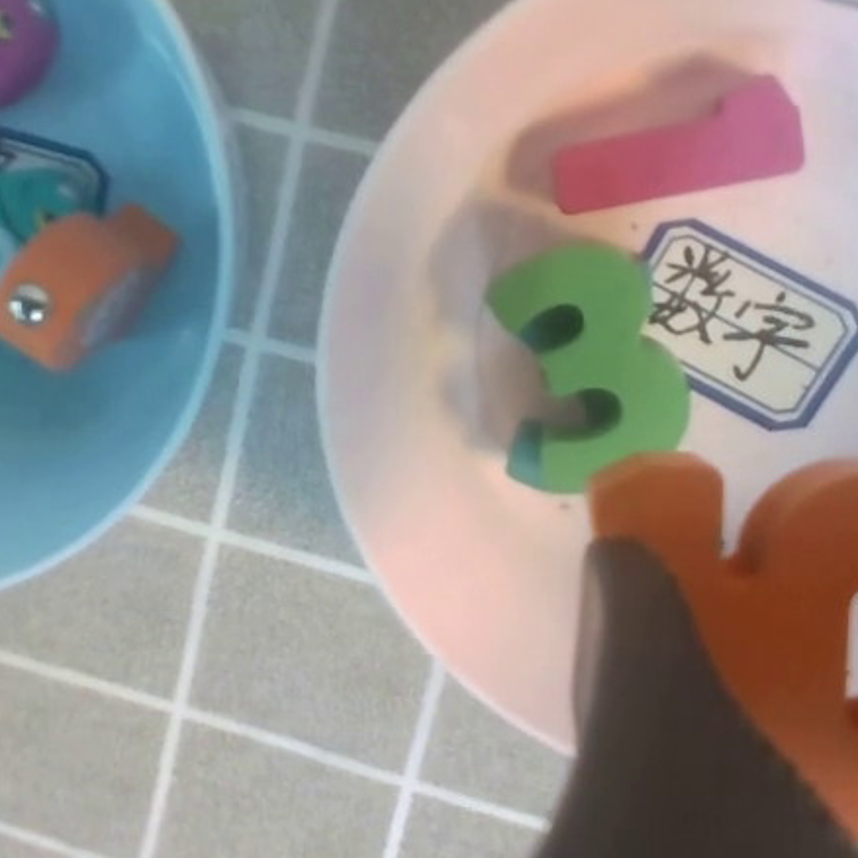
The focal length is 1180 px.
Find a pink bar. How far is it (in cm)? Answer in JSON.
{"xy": [680, 147], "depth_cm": 18.8}
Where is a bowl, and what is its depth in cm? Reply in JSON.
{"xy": [414, 310], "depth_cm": 20.1}
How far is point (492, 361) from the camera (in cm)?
21.0
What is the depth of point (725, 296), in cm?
20.2
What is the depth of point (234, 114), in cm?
21.3
